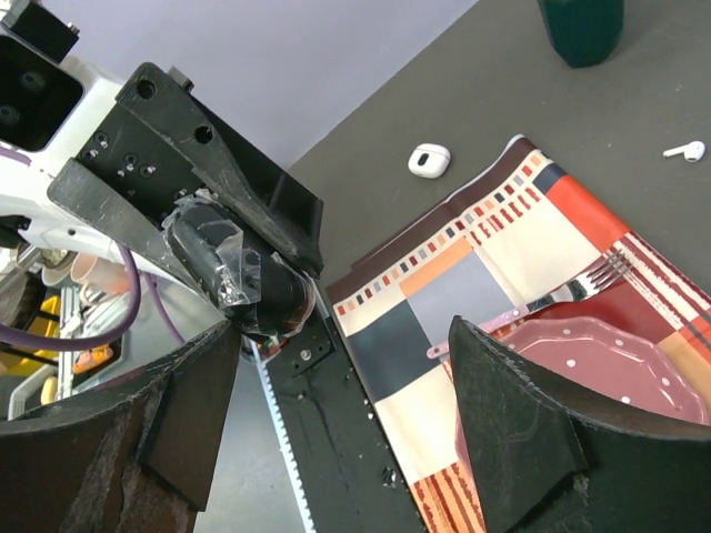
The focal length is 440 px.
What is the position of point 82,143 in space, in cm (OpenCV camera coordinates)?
(-12.7, -5.9, 20.1)

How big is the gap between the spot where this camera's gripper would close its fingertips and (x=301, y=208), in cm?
8.6

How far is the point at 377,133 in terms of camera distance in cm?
66.8

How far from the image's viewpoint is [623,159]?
1.483ft

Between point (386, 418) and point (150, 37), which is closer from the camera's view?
point (386, 418)

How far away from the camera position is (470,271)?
1.616ft

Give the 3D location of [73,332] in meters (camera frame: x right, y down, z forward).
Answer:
(-0.579, 0.128, 0.886)

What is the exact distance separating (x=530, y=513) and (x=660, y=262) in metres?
0.384

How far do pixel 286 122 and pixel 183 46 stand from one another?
7.74 inches

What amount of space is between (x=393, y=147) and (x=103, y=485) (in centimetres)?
61.7

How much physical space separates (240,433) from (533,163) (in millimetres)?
495

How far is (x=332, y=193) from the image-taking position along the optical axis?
0.667 metres

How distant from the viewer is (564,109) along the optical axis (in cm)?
51.2

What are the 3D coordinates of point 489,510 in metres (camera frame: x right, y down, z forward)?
(0.034, 0.060, 0.108)

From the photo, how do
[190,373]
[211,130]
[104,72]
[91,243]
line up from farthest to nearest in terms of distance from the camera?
1. [91,243]
2. [104,72]
3. [211,130]
4. [190,373]

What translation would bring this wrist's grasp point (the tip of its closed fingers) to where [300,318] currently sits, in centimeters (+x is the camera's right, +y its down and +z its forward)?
(-1.5, -0.4, -0.1)

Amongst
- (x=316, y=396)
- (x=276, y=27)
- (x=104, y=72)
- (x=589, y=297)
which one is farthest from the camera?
(x=276, y=27)

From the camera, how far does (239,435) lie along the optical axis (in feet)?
1.877

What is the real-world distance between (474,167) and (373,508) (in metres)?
0.409

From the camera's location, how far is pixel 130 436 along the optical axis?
7.5 centimetres

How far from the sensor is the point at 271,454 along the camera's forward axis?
534 mm

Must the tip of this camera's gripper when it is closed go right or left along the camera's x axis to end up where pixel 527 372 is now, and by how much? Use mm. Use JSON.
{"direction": "right", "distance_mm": 43}

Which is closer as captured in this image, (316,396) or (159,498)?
(159,498)

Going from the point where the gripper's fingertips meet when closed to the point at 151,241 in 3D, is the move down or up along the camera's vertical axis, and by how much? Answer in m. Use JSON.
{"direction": "up", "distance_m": 0.032}

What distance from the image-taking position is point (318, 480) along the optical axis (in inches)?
19.13

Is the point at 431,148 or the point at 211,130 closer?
the point at 211,130

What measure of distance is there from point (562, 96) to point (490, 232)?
193mm
